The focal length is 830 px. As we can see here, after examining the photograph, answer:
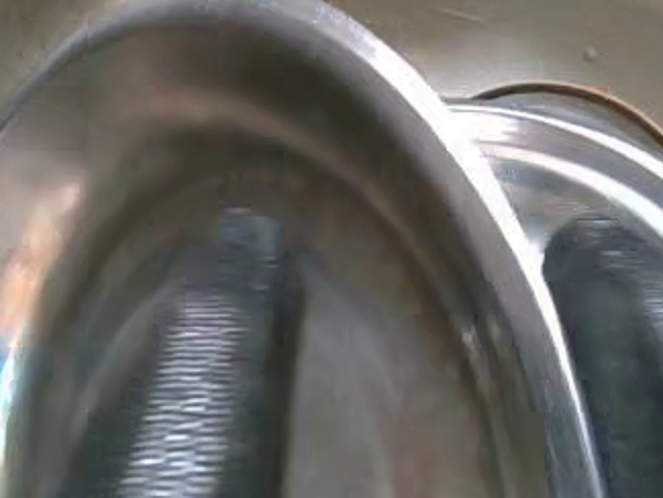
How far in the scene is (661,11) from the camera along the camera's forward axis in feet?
1.010

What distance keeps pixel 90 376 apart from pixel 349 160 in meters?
0.089

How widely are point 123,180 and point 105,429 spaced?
0.109 m

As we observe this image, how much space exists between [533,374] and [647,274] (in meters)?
0.014

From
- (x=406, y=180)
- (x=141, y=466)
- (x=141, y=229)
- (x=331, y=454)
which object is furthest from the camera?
(x=141, y=229)

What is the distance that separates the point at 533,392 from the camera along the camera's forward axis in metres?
0.078

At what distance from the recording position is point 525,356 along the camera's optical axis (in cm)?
8.0

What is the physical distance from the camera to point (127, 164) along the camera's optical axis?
0.164 meters

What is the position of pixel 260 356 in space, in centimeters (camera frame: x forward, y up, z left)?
(7.1, -0.9, 0.6)

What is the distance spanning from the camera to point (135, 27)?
143mm

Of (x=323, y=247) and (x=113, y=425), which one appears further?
(x=323, y=247)

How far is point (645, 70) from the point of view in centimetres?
30.8

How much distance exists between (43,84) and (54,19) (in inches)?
5.98

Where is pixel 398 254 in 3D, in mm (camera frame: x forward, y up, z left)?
(109, 0, -9)

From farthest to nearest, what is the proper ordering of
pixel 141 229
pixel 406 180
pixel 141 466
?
pixel 141 229, pixel 406 180, pixel 141 466

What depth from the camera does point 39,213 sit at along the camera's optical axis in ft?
0.578

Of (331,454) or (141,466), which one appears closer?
(141,466)

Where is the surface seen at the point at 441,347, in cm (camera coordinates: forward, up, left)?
(10.4, -1.2, -1.4)

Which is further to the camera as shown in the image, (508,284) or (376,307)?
(376,307)

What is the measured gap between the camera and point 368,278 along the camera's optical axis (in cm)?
11.9

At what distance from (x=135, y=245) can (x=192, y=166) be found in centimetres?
2.4

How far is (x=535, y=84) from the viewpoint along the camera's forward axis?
1.029 feet

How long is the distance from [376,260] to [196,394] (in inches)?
2.10
